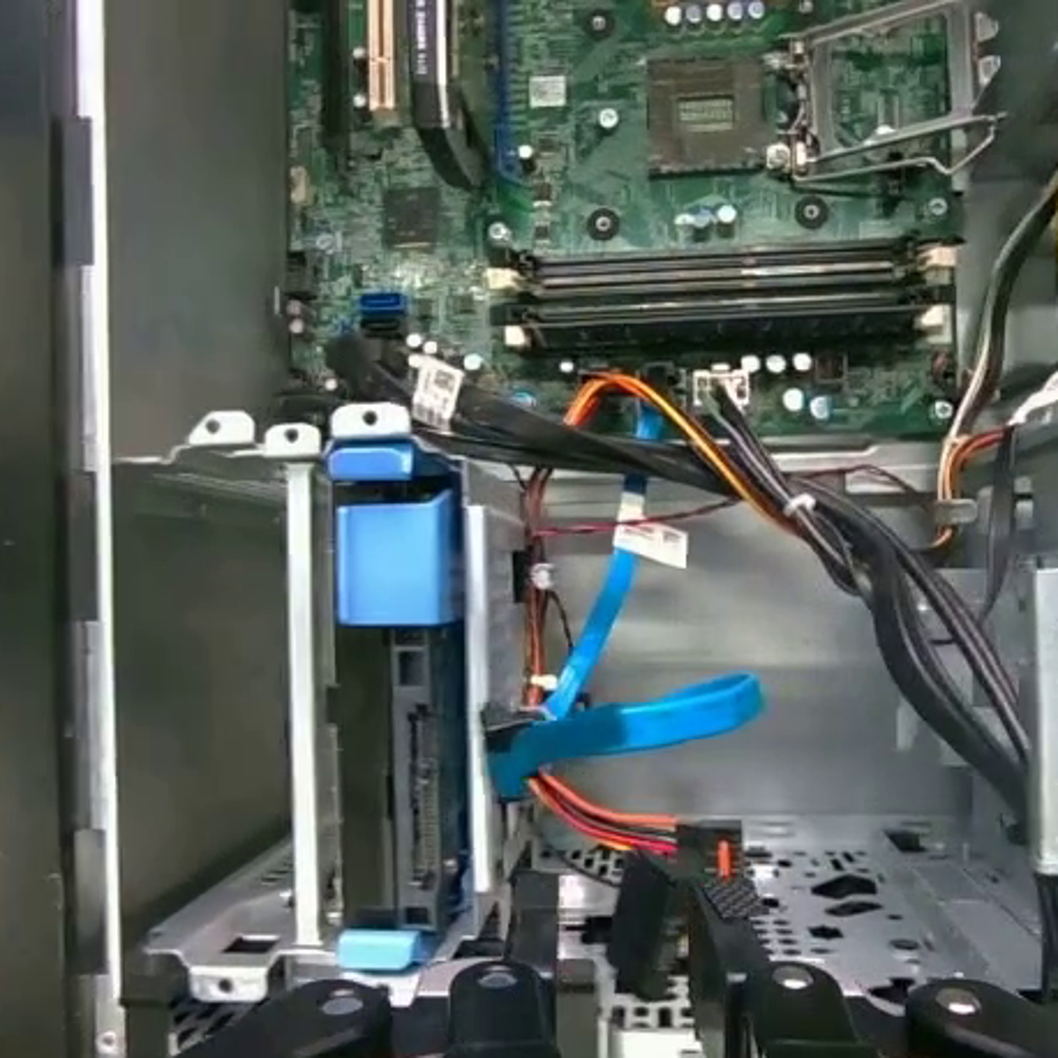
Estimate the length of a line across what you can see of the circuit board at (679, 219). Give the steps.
Real span ≈ 24.3 cm
Opposite edges: (294, 219), (957, 219)
Span in the image = 957 − 294 = 663 px
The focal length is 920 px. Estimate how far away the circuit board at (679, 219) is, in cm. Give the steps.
Distance from the camera = focal length × real span ÷ span in the image = 920 × 24.3 ÷ 663 = 33.7 cm
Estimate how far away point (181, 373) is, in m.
0.252
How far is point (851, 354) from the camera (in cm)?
32.5
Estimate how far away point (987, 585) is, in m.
0.253
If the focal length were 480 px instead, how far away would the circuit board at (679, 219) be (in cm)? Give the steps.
Distance from the camera = focal length × real span ÷ span in the image = 480 × 24.3 ÷ 663 = 17.6 cm
